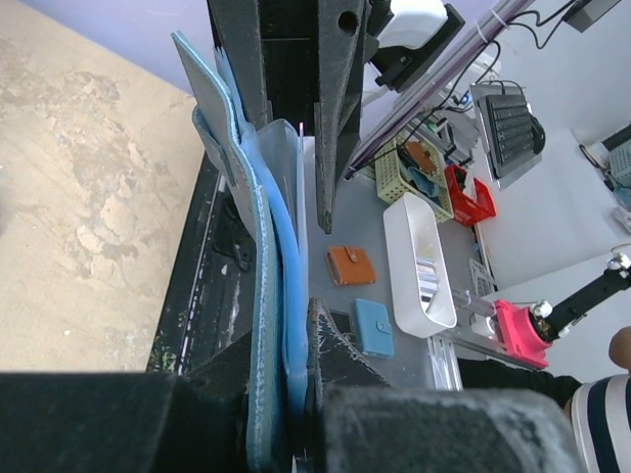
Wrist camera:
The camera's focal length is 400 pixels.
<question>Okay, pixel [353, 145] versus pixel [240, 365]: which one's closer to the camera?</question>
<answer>pixel [240, 365]</answer>
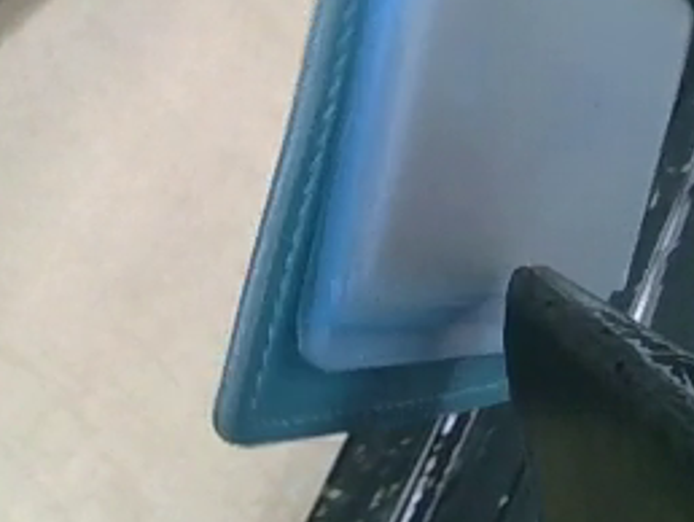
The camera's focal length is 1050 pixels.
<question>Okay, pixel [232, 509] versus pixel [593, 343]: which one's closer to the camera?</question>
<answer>pixel [593, 343]</answer>
